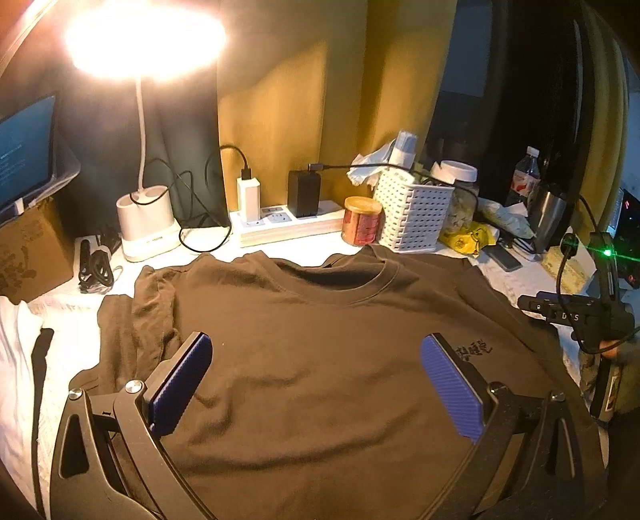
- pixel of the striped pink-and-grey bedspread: Striped pink-and-grey bedspread not visible
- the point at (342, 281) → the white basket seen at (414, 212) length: 140 mm
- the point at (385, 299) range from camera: 265 mm
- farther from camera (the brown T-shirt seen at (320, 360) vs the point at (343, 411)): The brown T-shirt seen at (320, 360)
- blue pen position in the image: No blue pen visible
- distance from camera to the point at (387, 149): 324 mm
